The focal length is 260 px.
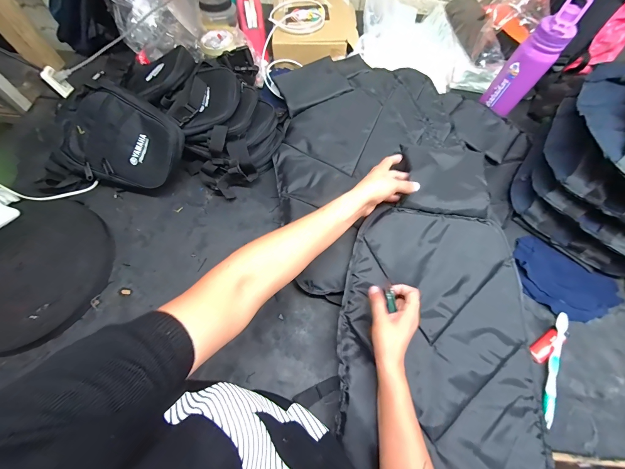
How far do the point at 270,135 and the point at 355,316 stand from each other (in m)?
0.413

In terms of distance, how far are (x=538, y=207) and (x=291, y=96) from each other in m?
0.577

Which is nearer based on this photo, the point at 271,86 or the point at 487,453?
the point at 487,453

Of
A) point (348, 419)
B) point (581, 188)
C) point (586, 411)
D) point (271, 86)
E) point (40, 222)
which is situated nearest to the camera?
point (348, 419)

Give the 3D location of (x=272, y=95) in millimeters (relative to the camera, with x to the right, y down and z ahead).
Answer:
(-107, -372, 706)

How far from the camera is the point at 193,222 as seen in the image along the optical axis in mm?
546

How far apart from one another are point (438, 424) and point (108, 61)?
3.245ft

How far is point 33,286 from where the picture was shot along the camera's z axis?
18.21 inches

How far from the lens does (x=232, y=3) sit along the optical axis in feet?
2.319

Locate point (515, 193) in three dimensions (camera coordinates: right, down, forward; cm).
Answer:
(43.4, -8.9, 56.4)

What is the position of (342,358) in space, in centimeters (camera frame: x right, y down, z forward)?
(4.6, 18.6, 39.7)

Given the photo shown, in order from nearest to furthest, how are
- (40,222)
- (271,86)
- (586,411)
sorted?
(586,411) → (40,222) → (271,86)

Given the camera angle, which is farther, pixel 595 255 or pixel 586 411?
pixel 595 255

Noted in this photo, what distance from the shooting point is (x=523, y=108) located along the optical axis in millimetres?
714

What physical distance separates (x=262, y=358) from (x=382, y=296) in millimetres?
223

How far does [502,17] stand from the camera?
67.5 centimetres

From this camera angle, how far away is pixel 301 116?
61.1 cm

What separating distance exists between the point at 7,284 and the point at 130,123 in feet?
1.168

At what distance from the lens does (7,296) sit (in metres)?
0.451

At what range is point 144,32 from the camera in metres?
0.630

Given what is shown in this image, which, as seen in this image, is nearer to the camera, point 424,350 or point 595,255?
point 424,350

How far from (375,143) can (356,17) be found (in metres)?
0.554

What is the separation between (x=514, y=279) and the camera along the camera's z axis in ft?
1.488
